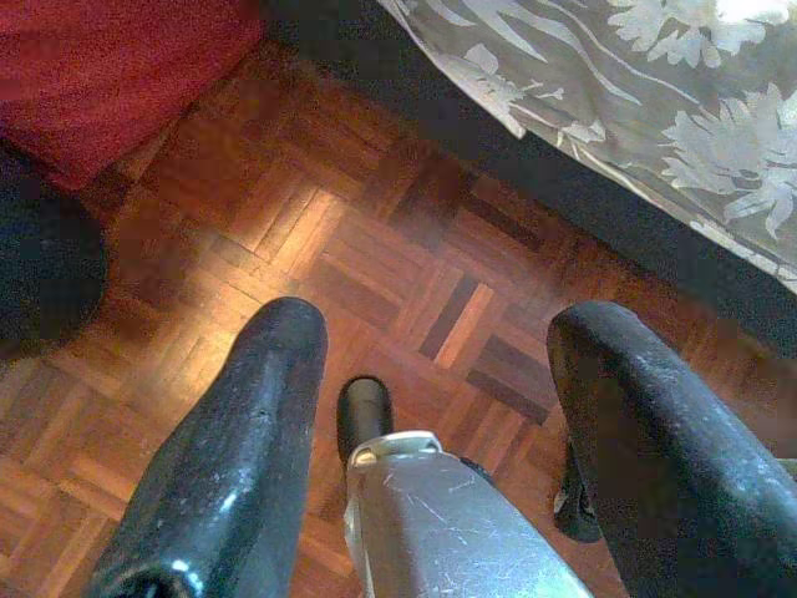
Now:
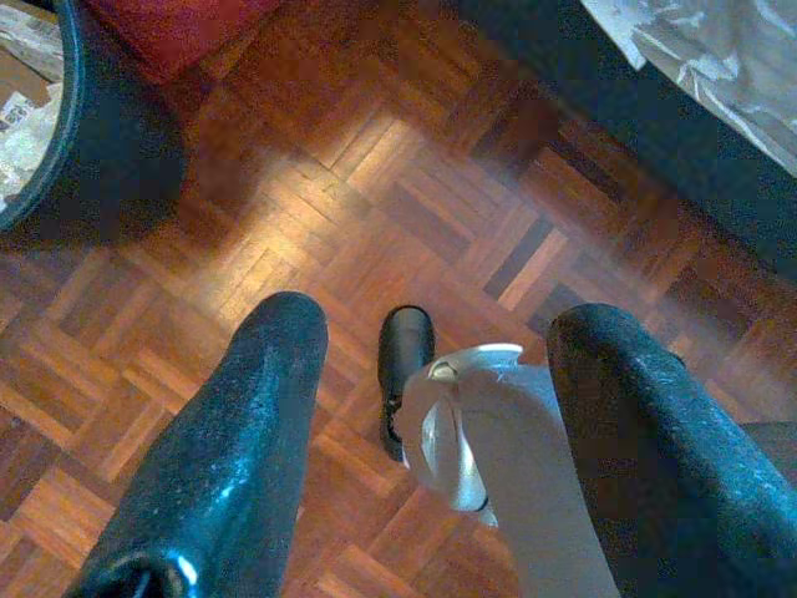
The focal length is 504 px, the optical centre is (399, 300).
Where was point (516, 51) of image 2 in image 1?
[418, 125]
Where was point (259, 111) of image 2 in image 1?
[179, 205]
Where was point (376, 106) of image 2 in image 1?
[293, 188]
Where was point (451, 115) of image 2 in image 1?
[366, 188]
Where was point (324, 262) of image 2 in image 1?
hidden
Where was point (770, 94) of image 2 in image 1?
[636, 151]
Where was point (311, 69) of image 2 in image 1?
[226, 160]
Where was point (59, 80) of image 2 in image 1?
out of view
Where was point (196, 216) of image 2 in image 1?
[124, 314]
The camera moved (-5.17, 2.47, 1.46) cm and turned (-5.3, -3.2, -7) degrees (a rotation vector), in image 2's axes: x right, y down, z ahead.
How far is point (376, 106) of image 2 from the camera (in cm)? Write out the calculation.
Same point in image 1: (293, 188)
Lens distortion: small
Corrected for the turn = (293, 188) rotated by (5.3, 3.2, 7) degrees = (337, 129)
Shift in x = 337 − 376 = -39 px
Pixels from centre = 337 − 399 = -62 px
Depth = (focal length × move right − pixels from centre × move ahead) ÷ shift = (504 × (-5.17) − (-62) × 1.46) ÷ (-39) = (-2605.68 − (-90.52)) ÷ (-39) = -2515.16 ÷ (-39) = 64.5 cm
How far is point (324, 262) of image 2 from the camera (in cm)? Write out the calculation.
Same point in image 1: hidden, so can't triangulate
Estimated depth ≈ 64.7 cm
